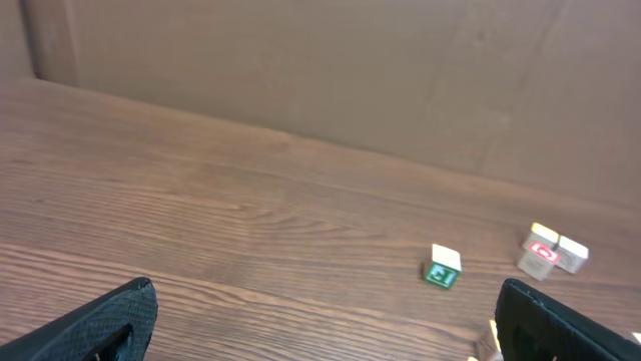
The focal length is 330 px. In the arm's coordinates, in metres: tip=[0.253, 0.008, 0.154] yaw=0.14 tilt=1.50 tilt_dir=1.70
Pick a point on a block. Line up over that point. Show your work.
Block: at (444, 270)
Where the gripper would land: below the image
Gap right in the image ≈ 0.164 m
Gap up in the image ≈ 0.181 m
Image right, in the arm's axes = (cos(yaw), sin(yaw)) = (cos(0.14), sin(0.14)) = (0.990, 0.140)
Image up, in the arm's axes = (-sin(yaw), cos(yaw)) = (-0.140, 0.990)
Move = gap right × image right + gap up × image up = 0.164 × (0.990, 0.140) + 0.181 × (-0.140, 0.990) = (0.137, 0.202) m
New position = tip + move = (0.253, 0.008) + (0.137, 0.202) = (0.390, 0.210) m
Length of the move = √(0.137² + 0.202²) = 0.244 m
Lined up to begin with (within 0.02 m)? 0.244 ≥ 0.02, so no
